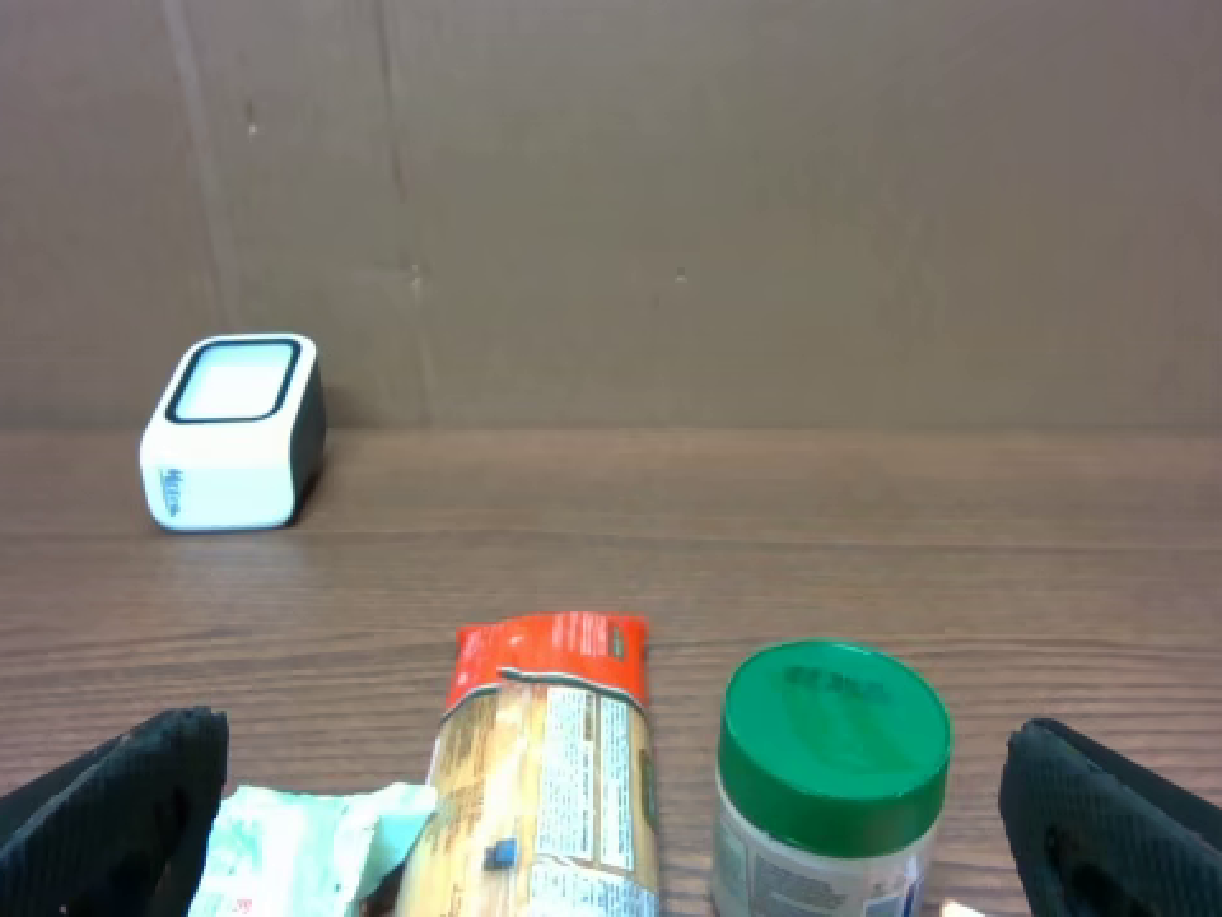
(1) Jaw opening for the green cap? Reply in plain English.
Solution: Width-wise, the green cap comes in at 0.061 m.
